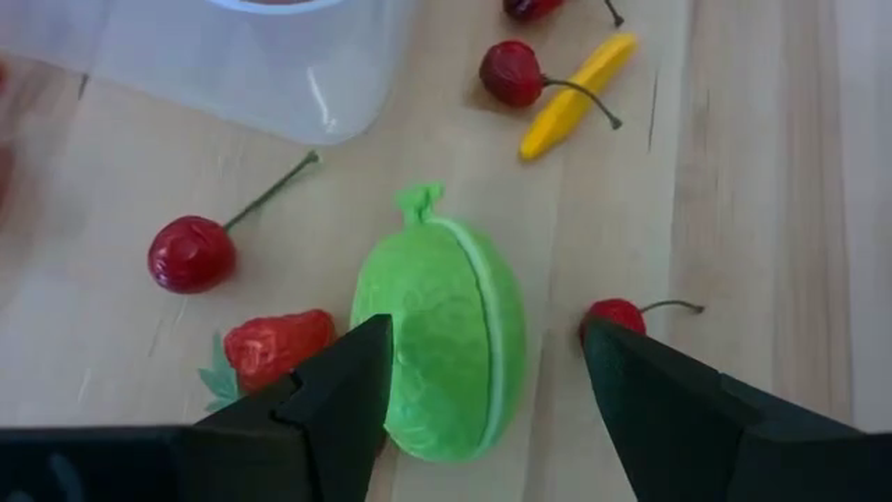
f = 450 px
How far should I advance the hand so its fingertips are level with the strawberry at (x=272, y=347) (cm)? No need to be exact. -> Roughly 1 cm
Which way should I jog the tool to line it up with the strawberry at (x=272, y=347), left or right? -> Left
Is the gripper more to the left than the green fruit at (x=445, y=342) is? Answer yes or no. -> No
